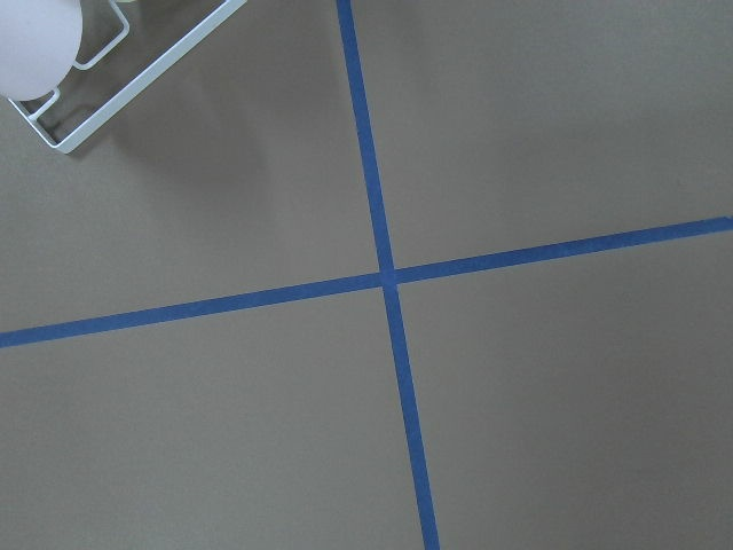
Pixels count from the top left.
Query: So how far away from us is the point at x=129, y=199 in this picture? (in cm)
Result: 36.3
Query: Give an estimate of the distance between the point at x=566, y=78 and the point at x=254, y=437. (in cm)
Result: 32.1
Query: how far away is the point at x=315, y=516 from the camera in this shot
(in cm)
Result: 35.4
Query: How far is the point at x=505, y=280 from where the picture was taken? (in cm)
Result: 35.8
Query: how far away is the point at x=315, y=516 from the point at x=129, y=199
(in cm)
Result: 24.7
